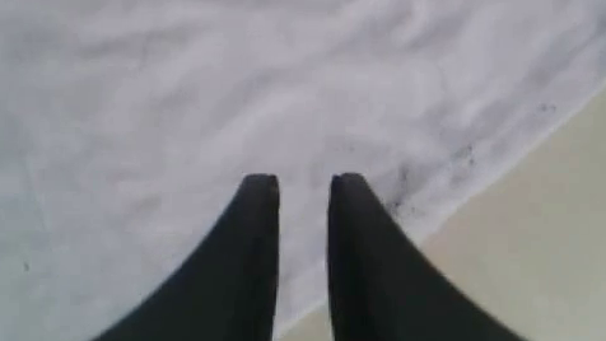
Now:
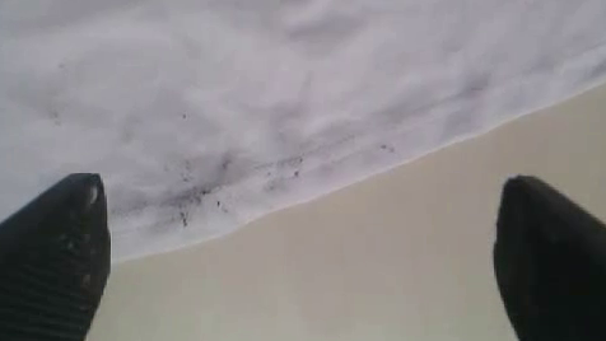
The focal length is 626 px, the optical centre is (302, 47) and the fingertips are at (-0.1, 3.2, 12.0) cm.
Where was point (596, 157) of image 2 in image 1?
out of view
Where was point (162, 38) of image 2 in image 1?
[306, 98]
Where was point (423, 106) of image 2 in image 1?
[564, 59]
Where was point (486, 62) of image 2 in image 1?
out of view
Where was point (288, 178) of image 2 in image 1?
[466, 167]
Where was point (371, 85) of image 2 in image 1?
[504, 60]
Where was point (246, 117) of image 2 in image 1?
[406, 130]
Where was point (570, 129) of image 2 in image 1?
out of view
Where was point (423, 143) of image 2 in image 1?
[581, 90]
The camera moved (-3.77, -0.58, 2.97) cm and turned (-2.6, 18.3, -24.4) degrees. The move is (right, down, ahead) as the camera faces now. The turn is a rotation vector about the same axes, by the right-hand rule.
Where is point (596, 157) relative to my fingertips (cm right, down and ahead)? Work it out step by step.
In image 1: out of view, so can't triangulate
Depth ≈ 30.6 cm
Right of the camera ≈ 14.2 cm
Down from the camera ≈ 5.3 cm
From the fingertips = (right, down, depth) − fingertips = (14.2, 5.3, 30.6) − (-0.1, 3.2, 12.0) = (14.3, 2.1, 18.6) cm
Would the fingertips close on that exact spot? no
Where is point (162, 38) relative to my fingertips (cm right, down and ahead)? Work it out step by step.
In image 1: (306, 98)
Lens distortion: small
Without the rotation = (306, 98) rotated by (2.6, -18.3, 24.4) degrees = (89, 25)
Shift in x = 89 − 162 = -73 px
Pixels from centre = 89 − 302 = -213 px
Depth = (focal length × move right − pixels from centre × move ahead) ÷ shift = (626 × (-3.77) − (-213) × 2.97) ÷ (-73) = (-2360.02 − (-632.61)) ÷ (-73) = -1727.41 ÷ (-73) = 23.7 cm
Right of the camera = (x − centre x) × depth ÷ focal length = (162 − 302) × 23.7 ÷ 626 = -5.3 cm
Down from the camera = (y − centre y) × depth ÷ focal length = (38 − 47) × 23.7 ÷ 626 = -0.3 cm
From the fingertips = (right, down, depth) − fingertips = (-5.3, -0.3, 23.7) − (-0.1, 3.2, 12.0) = (-5.2, -3.5, 11.7) cm
Would the fingertips close on that exact spot? no
